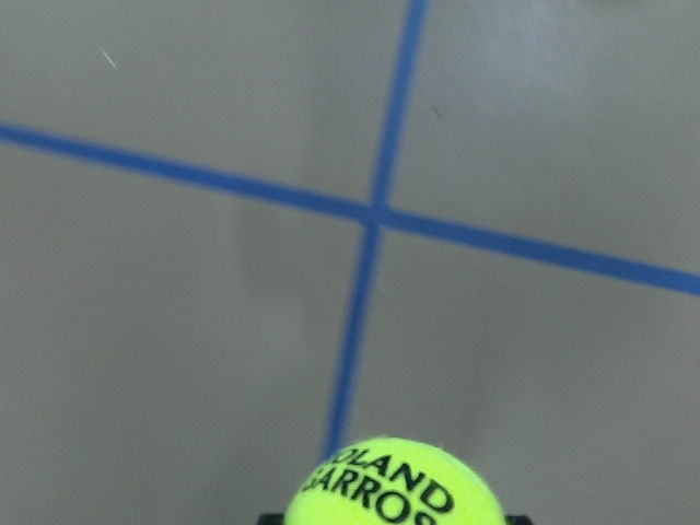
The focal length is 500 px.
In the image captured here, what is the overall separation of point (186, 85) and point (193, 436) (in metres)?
0.182

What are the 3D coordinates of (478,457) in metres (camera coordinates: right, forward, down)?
(0.063, 0.247, 0.097)

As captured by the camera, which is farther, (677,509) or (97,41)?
(97,41)

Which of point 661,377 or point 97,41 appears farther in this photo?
point 97,41

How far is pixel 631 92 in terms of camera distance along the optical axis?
23.7 centimetres

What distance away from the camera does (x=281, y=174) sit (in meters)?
0.254

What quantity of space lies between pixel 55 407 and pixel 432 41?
0.907 feet

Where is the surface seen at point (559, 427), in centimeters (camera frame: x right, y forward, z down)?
(10.1, 24.4, 8.1)

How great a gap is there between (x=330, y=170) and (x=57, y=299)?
0.163m

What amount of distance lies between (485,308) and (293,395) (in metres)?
0.105

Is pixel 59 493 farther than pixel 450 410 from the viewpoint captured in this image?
Yes

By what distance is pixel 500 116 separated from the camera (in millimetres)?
244

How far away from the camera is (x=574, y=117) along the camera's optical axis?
0.789 feet

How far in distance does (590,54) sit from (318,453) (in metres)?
0.235

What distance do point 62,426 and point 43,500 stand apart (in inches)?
1.75

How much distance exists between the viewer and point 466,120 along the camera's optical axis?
24.5cm

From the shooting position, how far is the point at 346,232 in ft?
0.824

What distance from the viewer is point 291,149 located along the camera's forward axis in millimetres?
253

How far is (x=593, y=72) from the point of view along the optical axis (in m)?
0.239

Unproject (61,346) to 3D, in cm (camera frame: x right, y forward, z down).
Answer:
(-15.6, 27.3, 4.6)

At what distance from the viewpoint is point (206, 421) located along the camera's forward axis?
0.860 ft
